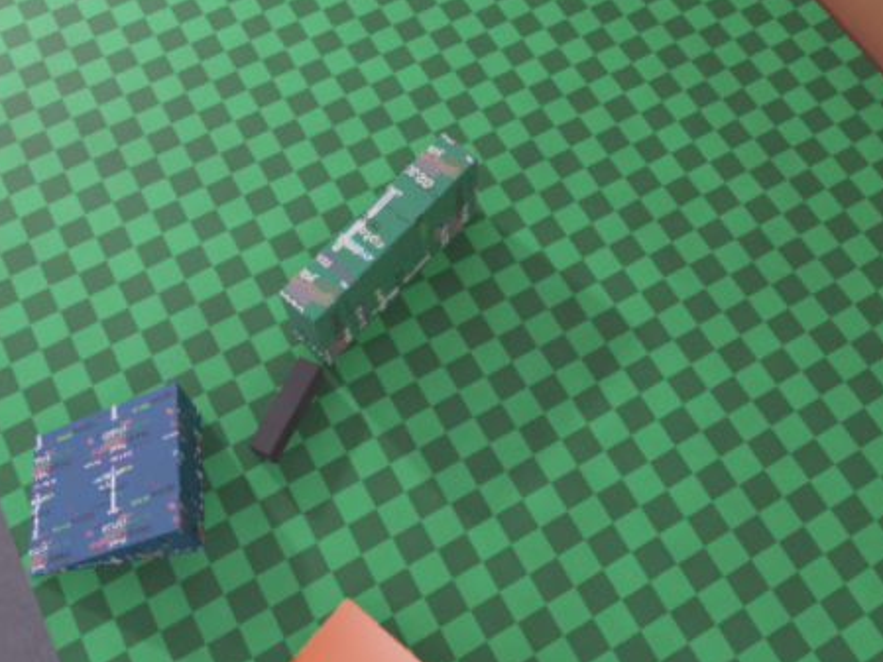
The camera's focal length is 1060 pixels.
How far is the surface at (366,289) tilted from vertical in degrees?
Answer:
0°.
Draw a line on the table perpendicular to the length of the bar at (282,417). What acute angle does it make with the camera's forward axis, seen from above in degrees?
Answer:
64°.
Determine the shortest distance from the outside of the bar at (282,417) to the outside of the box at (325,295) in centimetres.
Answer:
0.9 cm.
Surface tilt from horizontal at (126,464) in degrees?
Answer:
31°.
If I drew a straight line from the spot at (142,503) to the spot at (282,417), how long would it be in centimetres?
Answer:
9.3 cm.
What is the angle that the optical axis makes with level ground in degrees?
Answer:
68°.
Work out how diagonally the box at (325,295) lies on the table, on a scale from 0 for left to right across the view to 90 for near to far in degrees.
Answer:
49°.
